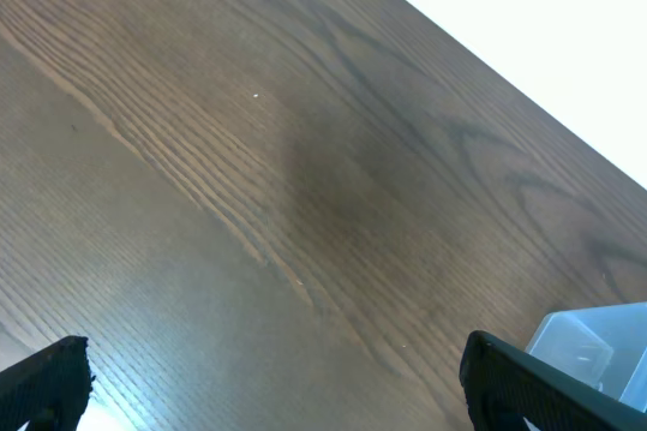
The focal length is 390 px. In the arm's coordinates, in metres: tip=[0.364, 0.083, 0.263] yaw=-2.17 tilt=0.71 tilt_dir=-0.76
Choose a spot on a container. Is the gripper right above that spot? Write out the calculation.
Container: at (589, 341)
Spot straight below the gripper: (225, 323)
Offset right in the picture ≈ 0.365 m
Offset up in the picture ≈ -0.016 m
Picture right, in the arm's axes = (cos(yaw), sin(yaw)) = (cos(-2.17), sin(-2.17)) = (-0.564, -0.826)
Picture up, in the arm's axes = (-sin(yaw), cos(yaw)) = (0.826, -0.564)
Move = offset right × picture right + offset up × picture up = 0.365 × (-0.564, -0.826) + (-0.016) × (0.826, -0.564) = (-0.219, -0.292) m
Target = tip + move = (0.364, 0.083) + (-0.219, -0.292) = (0.145, -0.209) m
Distance to move = √((-0.219)² + (-0.292)²) = 0.365 m
Lined up (within 0.02 m)? 0.365 ≥ 0.02, so no
